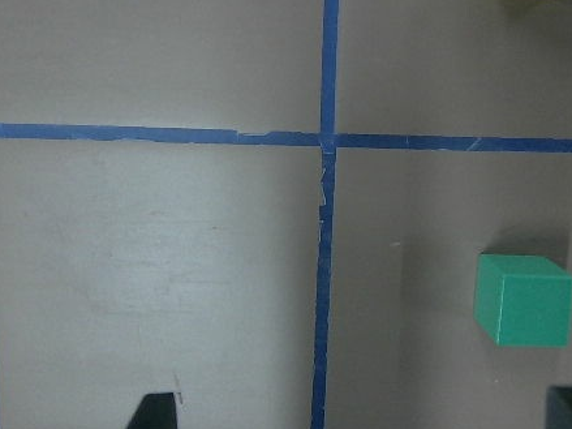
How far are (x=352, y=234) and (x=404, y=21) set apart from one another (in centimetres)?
15.3

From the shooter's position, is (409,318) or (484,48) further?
(409,318)

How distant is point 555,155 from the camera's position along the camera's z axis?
1.388ft

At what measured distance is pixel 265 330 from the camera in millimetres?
452

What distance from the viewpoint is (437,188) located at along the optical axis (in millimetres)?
428

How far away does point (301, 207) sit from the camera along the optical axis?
43.2 cm

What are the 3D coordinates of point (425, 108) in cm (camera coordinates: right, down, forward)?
(9.8, -7.4, 41.6)

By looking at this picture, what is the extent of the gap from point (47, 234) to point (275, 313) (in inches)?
6.78

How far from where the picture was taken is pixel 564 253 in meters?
0.439

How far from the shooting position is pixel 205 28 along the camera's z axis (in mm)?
404

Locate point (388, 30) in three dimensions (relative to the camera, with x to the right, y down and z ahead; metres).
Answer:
(0.070, -0.126, 0.404)

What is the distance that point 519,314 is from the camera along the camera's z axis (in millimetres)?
398

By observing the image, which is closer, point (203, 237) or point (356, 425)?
point (203, 237)

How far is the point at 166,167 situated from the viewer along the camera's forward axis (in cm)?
42.5

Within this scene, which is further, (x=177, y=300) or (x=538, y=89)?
(x=177, y=300)

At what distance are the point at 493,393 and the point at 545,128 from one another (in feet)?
0.672

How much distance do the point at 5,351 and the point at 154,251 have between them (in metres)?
0.134

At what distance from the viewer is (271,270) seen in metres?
0.442

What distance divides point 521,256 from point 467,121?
108 mm

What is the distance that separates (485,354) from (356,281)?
11.5 cm

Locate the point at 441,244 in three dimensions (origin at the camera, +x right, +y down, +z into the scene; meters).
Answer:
(0.113, 0.022, 0.438)
